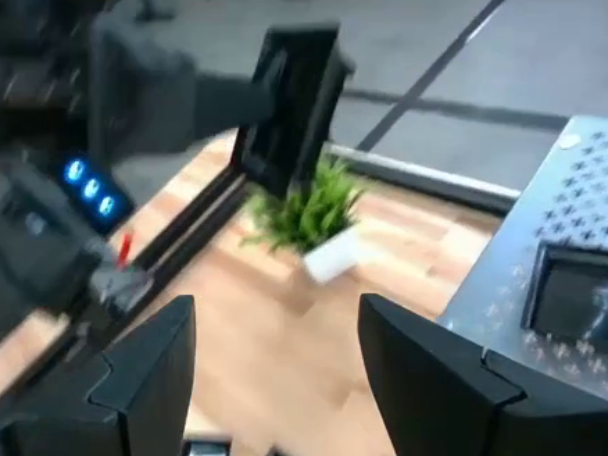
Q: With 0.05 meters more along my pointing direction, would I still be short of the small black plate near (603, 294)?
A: Yes
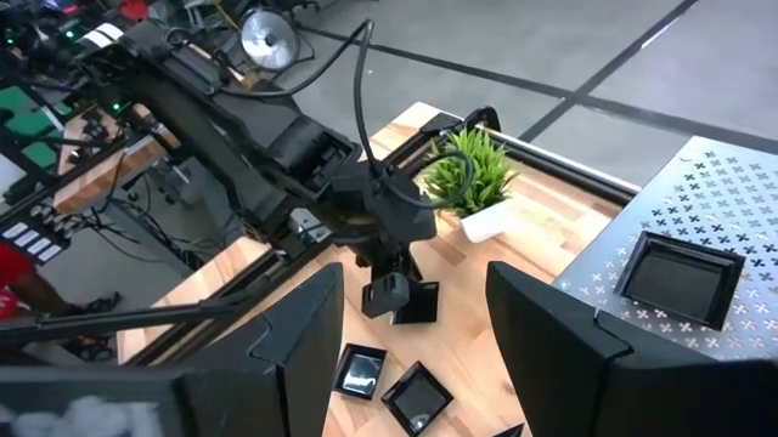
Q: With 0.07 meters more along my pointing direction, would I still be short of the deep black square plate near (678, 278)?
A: Yes
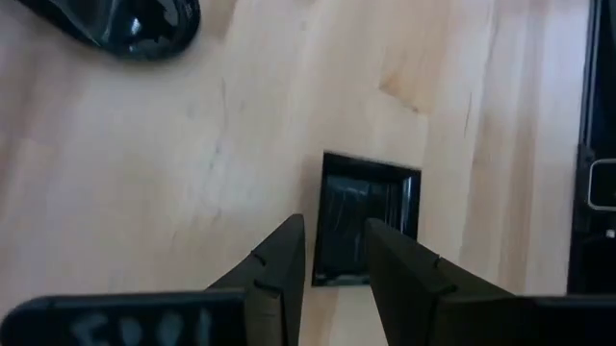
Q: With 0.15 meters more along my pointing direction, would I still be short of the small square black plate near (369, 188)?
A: No
